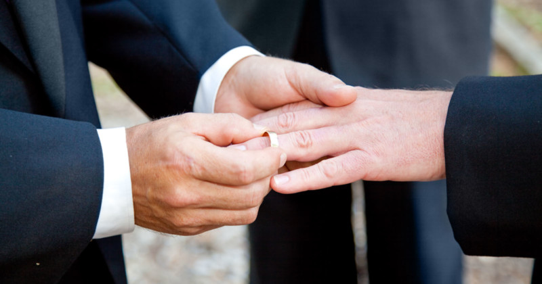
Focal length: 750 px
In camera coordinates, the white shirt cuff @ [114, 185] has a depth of 58 centimetres.
